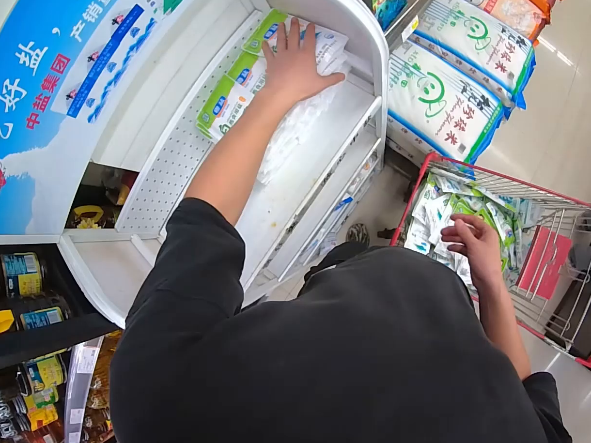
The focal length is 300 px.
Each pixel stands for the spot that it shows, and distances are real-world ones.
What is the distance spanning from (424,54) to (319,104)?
662 mm

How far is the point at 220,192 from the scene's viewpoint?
400mm

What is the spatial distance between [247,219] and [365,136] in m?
0.47

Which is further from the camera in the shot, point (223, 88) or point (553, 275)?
point (553, 275)

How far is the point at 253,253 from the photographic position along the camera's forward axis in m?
0.65

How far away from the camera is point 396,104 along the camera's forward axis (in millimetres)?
947

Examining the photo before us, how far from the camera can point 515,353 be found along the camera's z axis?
1.163 ft

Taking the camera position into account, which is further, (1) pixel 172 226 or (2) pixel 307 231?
(2) pixel 307 231

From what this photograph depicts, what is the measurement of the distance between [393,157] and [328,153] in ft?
3.06

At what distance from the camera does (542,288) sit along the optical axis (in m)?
0.74

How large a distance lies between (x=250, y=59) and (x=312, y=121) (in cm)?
18.4

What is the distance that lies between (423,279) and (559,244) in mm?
770

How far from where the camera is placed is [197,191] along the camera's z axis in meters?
0.40

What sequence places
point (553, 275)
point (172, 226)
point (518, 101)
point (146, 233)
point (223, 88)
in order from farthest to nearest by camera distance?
point (518, 101) → point (553, 275) → point (146, 233) → point (223, 88) → point (172, 226)

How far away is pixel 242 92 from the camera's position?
519mm

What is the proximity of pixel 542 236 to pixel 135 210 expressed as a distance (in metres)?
1.14

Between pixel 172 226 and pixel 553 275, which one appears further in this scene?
pixel 553 275

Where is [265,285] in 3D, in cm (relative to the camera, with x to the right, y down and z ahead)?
(-9.4, 19.6, 90.4)

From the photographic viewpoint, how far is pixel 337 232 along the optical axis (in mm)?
1535

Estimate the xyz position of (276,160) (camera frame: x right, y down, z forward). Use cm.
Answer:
(-3.8, -11.7, 57.3)

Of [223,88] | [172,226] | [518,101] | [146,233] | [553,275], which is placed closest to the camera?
[172,226]

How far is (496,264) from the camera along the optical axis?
41.0cm

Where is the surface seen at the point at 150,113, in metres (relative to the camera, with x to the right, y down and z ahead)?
(-0.280, -0.198, 0.490)
